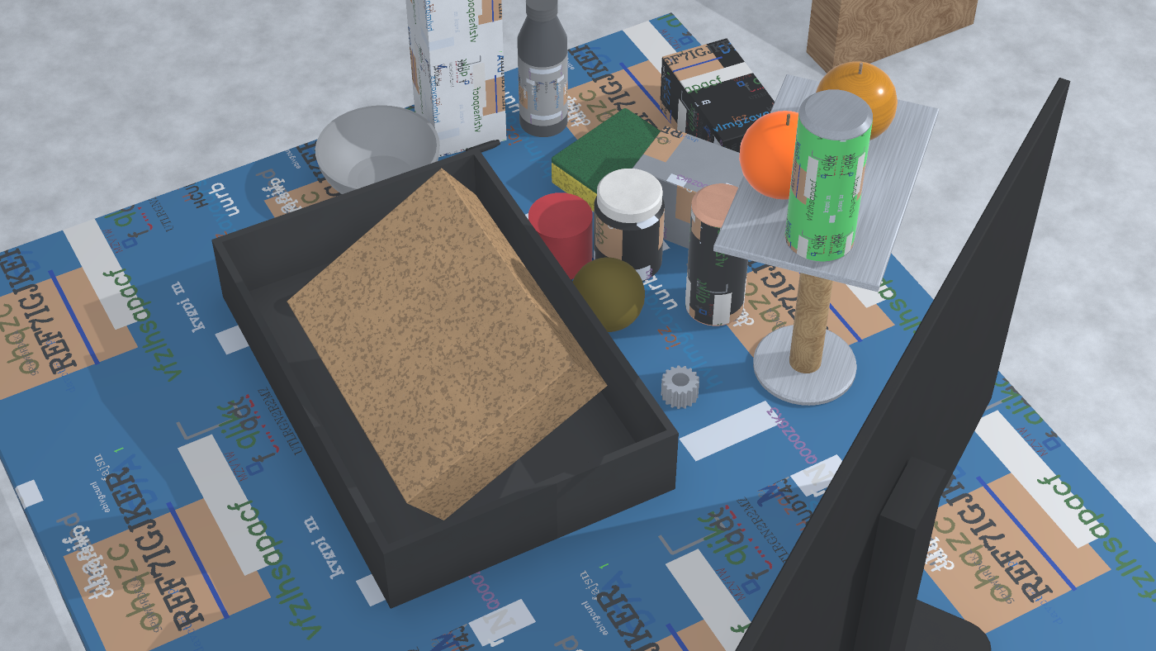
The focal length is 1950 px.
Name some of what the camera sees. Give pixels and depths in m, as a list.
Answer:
- ball (611, 292): 1.703 m
- cylinder (565, 229): 1.759 m

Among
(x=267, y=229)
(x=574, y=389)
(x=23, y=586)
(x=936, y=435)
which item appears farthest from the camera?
(x=23, y=586)

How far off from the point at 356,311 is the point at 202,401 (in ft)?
0.622

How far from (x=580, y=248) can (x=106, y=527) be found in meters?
0.485

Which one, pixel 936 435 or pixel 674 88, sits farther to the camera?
pixel 674 88

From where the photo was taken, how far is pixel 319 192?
1.870 meters

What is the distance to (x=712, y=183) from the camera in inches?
69.68

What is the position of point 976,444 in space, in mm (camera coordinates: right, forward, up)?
(341, 1666, -101)

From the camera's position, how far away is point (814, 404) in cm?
169.2

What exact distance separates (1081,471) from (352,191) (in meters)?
0.685

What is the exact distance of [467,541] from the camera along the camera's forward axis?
154.1 centimetres

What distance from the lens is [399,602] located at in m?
1.554

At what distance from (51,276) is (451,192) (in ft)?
1.424

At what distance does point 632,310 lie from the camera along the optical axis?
1.714 metres

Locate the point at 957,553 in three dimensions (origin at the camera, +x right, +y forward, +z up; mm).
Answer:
(310, 1590, -186)

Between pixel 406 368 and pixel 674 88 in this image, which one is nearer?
pixel 406 368

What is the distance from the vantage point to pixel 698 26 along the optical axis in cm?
335.1

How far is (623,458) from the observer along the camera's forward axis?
61.61 inches
